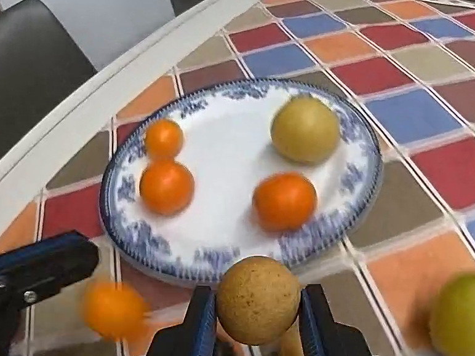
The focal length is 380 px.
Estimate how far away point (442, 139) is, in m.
0.284
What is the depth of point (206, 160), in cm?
30.7
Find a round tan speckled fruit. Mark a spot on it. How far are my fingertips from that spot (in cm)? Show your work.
Where the fingertips would meet: at (260, 299), depth: about 12.9 cm
Round tan speckled fruit: at (256, 291), depth: about 10.7 cm
Ahead = object depth - fingertip depth = 10.7 - 12.9 = -2.2 cm
Right of the fingertips: about -0.1 cm
Down from the fingertips: about -0.9 cm
Straight-line distance = sqrt(ahead^2 + right^2 + down^2) = sqrt((-2.2)^2 + (-0.1)^2 + (-0.9)^2) = 2.4 cm
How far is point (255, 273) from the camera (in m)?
0.111
